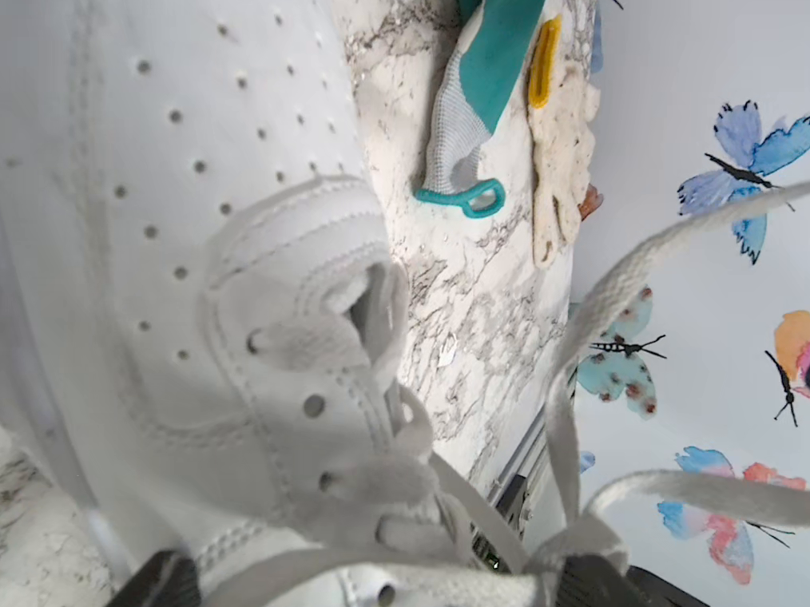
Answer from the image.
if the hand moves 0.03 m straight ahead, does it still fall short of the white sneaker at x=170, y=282 no
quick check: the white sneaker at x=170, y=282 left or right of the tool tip left
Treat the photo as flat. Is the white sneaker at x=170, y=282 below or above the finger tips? above
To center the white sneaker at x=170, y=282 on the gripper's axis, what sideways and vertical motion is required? left 0.032 m, then up 0.049 m
